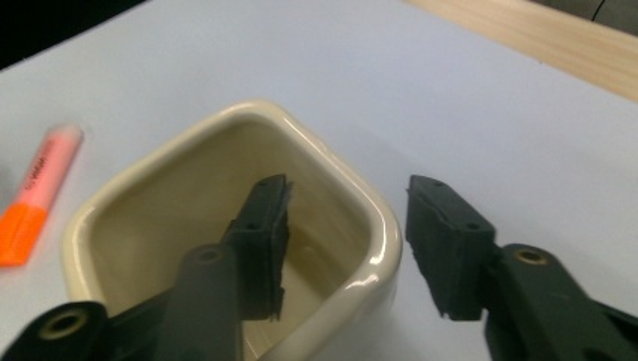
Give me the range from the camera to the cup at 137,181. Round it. About 0.11 m
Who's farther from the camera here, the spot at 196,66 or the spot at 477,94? The spot at 196,66
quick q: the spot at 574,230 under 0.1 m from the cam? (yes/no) No
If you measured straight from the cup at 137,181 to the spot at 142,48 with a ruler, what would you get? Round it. About 0.30 m
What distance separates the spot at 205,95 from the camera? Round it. About 0.29 m
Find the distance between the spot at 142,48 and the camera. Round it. About 0.34 m
